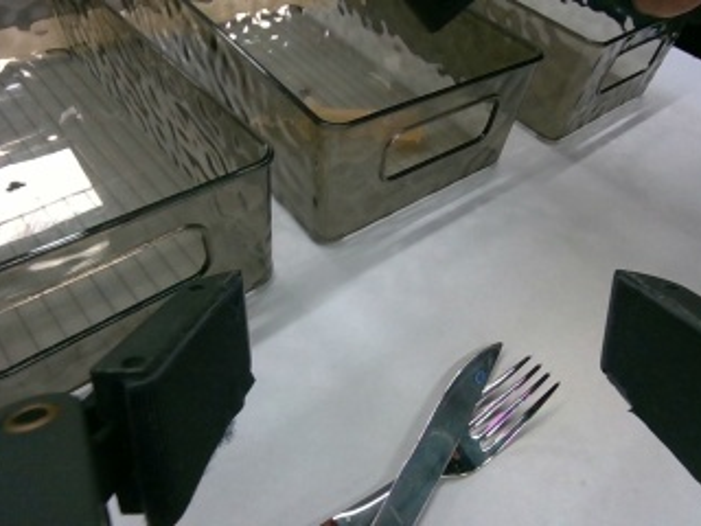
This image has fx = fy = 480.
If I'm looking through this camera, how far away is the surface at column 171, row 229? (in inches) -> About 6.8 in from the camera.
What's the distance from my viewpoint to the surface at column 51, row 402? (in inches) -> Roughly 2.6 in from the viewpoint.
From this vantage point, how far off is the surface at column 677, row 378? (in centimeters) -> Close to 7.3 cm.
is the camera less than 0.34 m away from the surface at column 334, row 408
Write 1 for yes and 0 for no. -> 1
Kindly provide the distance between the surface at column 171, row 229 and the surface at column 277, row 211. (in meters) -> Looks like 0.103 m.
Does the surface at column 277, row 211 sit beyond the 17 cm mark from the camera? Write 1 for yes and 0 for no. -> 1
